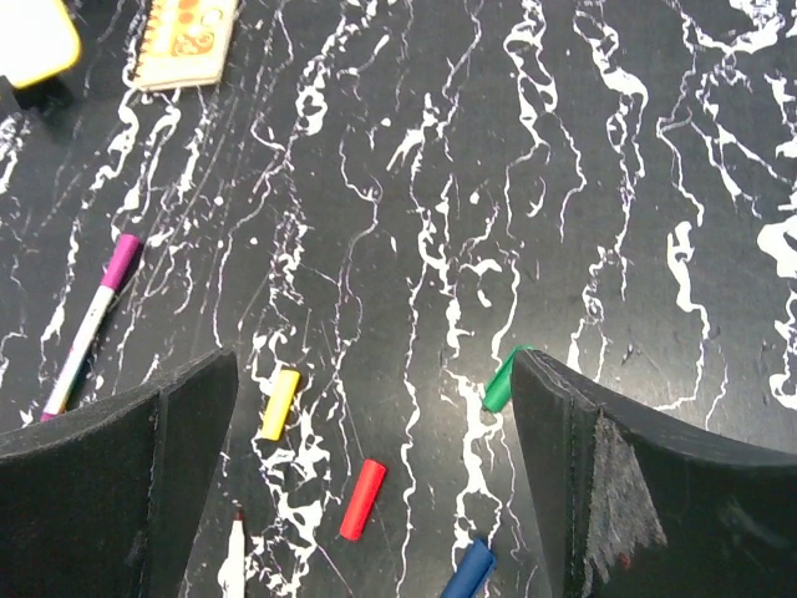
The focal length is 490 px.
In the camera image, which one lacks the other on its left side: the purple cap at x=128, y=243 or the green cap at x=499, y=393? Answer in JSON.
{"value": "the purple cap"}
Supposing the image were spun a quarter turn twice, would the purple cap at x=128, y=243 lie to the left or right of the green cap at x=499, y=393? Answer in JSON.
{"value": "right"}
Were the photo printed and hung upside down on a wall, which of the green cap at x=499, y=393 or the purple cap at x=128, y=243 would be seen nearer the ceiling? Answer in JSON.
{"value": "the green cap"}
